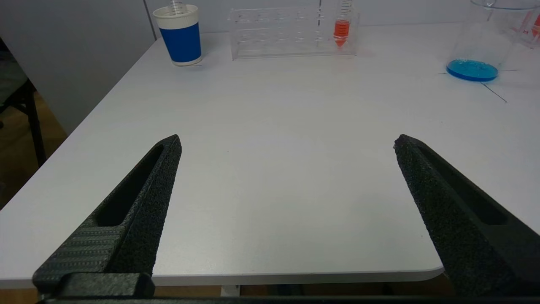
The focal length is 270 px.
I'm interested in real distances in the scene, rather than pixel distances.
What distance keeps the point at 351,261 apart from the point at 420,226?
7.2cm

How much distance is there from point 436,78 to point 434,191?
1.398 feet

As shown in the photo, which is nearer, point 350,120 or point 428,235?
point 428,235

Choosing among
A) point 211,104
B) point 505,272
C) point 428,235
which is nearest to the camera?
point 505,272

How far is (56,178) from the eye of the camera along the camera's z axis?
0.313 meters

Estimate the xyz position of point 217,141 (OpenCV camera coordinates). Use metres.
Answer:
(-0.063, -0.011, 0.346)

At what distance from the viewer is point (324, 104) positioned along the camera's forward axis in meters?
0.395

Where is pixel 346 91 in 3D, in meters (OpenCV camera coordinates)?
(0.123, -0.090, 0.420)

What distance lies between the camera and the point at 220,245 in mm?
235

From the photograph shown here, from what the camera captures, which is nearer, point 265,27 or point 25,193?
point 25,193

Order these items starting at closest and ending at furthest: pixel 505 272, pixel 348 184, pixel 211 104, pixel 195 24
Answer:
pixel 505 272, pixel 348 184, pixel 211 104, pixel 195 24

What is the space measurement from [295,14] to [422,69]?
319 millimetres

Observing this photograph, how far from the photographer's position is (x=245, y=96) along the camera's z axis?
42.7cm

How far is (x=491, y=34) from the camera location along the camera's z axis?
1.302 feet

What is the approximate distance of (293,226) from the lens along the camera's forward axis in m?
0.245

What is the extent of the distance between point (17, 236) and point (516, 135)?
548 millimetres

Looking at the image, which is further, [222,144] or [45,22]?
[45,22]

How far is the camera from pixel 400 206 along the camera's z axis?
0.835 ft

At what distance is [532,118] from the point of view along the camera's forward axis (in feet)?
1.129

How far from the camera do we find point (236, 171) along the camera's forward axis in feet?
0.995

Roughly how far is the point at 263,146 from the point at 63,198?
0.226 m

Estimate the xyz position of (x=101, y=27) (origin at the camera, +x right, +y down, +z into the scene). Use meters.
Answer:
(-0.439, -0.324, 0.713)

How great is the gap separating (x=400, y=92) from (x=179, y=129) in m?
0.329
